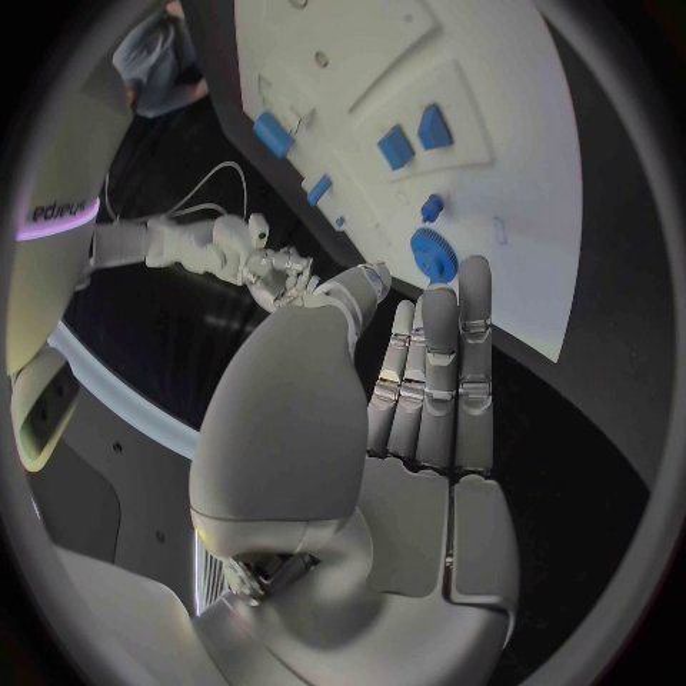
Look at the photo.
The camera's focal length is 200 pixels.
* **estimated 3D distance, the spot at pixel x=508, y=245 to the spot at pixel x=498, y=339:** 0.144 meters
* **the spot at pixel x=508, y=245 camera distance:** 0.112 meters
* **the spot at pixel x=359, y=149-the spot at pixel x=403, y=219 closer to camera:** the spot at pixel x=359, y=149
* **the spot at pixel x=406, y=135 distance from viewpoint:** 0.103 meters
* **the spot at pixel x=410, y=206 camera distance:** 0.177 meters
